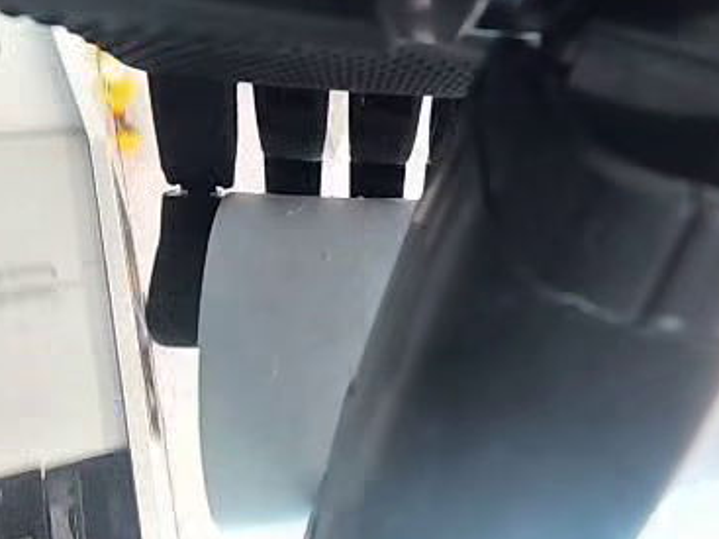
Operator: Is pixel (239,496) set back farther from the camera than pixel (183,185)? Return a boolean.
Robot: False
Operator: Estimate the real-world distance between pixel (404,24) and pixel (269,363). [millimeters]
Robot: 62 millimeters.
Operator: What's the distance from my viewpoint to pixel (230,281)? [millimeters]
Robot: 103 millimeters.
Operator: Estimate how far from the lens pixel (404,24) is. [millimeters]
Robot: 53 millimeters.
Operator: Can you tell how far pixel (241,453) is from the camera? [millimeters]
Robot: 98 millimeters.
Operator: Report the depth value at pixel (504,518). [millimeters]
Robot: 63 millimeters.
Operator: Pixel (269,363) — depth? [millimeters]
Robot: 98 millimeters.
